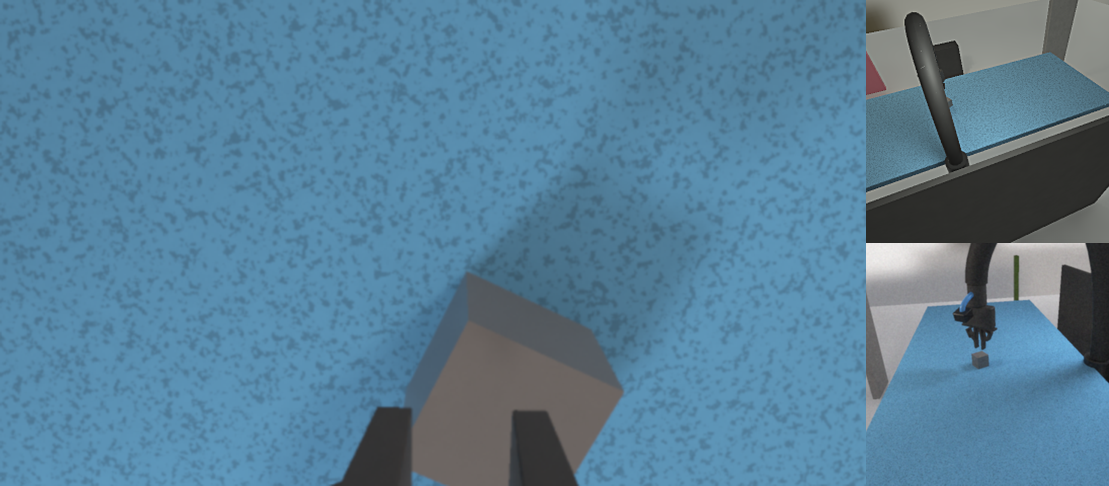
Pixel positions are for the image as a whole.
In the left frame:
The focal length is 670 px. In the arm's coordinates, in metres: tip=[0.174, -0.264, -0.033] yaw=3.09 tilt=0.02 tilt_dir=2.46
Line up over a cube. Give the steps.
Cube: pixel (496, 375)
Spot straight below the gripper: (460, 382)
Error right in the image ≈ 0.008 m
Error up in the image ≈ 0.001 m
Image right, in the arm's axes = (cos(yaw), sin(yaw)) = (cos(3.09), sin(3.09)) = (-0.999, 0.052)
Image up, in the arm's axes = (-sin(yaw), cos(yaw)) = (-0.052, -0.999)
Move = error right · image right + error up · image up = 0.008 · (-0.999, 0.052) + 0.001 · (-0.052, -0.999) = (-0.008, -0.001) m
New position = tip + move = (0.174, -0.264) + (-0.008, -0.001) = (0.166, -0.265) m
Distance to move = √((-0.008)² + (-0.001)²) = 0.008 m
Lined up before moving (within 0.02 m)? 0.008 < 0.02, so yes
